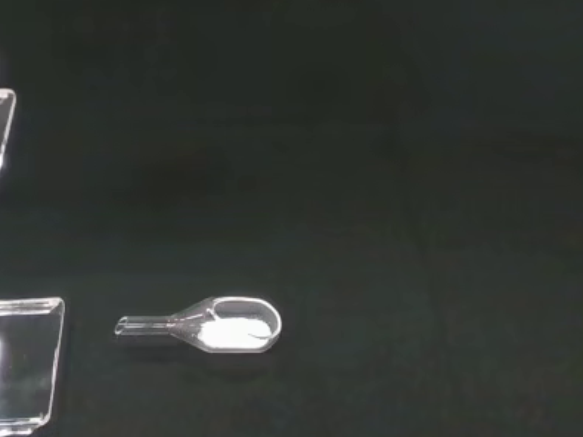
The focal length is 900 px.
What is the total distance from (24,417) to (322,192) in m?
0.275

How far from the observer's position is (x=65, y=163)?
708 millimetres

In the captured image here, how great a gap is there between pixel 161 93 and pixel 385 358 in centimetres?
32.8

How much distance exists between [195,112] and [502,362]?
0.333 meters

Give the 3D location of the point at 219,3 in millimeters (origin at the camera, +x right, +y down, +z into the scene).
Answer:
(-72, -215, 890)

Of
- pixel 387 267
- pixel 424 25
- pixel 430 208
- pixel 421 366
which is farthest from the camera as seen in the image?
pixel 424 25

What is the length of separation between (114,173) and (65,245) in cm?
8.3

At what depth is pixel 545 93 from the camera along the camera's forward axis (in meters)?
0.798

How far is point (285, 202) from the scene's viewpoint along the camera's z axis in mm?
683

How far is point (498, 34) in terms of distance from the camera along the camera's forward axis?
86.5 centimetres

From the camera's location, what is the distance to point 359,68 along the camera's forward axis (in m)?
0.816

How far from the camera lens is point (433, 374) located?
1.887ft

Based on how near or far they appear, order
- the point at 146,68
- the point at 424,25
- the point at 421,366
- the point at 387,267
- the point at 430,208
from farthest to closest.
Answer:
the point at 424,25 > the point at 146,68 > the point at 430,208 > the point at 387,267 > the point at 421,366

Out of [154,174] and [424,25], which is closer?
[154,174]

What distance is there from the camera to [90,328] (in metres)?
0.590

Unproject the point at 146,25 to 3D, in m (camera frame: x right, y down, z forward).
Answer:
(-0.139, -0.185, 0.857)

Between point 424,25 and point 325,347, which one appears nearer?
point 325,347

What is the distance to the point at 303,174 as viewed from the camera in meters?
0.708

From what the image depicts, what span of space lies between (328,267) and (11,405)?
227 millimetres

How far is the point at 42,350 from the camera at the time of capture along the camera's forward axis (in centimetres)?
57.5

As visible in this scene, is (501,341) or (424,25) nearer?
(501,341)

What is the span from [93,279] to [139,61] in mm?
268

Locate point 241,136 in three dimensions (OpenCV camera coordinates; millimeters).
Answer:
(-41, -68, 740)
